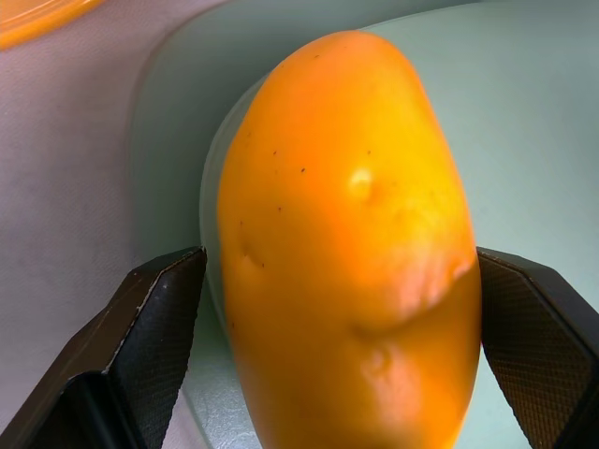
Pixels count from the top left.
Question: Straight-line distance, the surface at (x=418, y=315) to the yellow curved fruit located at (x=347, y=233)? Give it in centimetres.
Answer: 2.0

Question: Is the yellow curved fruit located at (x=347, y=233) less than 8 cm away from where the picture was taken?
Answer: Yes

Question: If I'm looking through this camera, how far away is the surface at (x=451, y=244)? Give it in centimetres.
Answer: 7.1

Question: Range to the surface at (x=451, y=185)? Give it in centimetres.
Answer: 7.6

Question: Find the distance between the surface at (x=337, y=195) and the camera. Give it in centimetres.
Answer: 6.6

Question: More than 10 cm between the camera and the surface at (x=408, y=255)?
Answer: No

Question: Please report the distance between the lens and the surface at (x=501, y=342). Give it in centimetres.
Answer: 8.2

